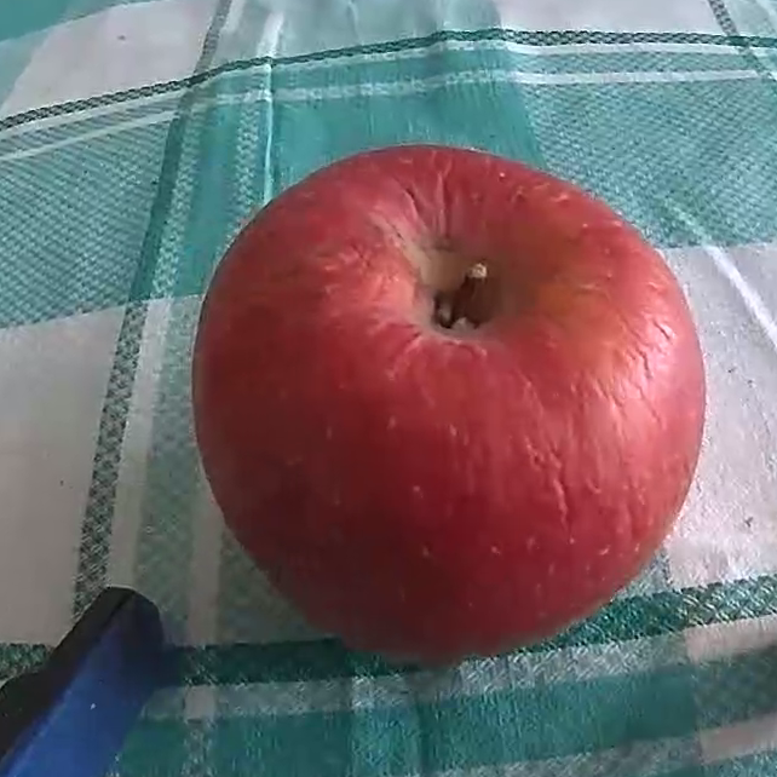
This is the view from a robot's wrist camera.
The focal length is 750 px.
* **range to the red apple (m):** 0.073
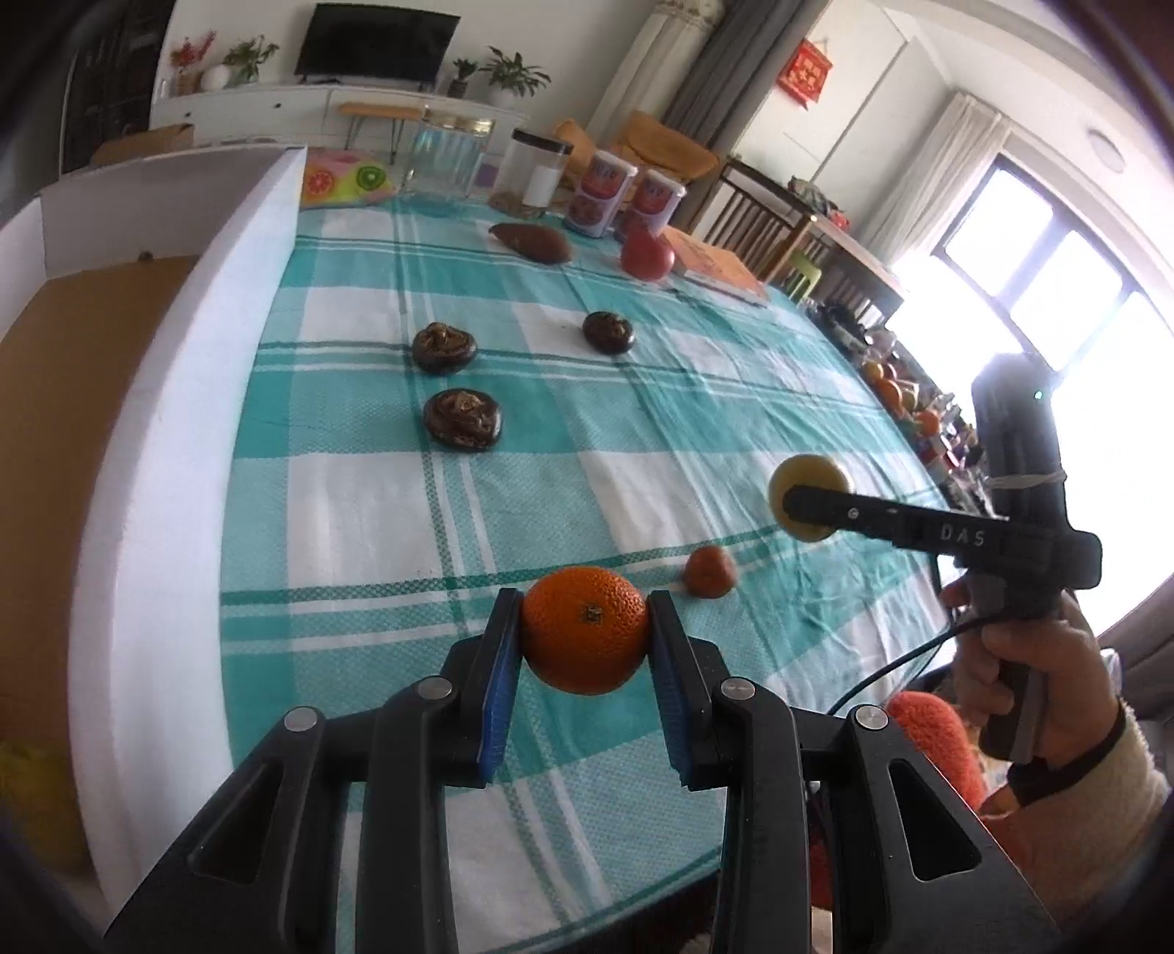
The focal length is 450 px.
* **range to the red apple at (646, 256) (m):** 0.502
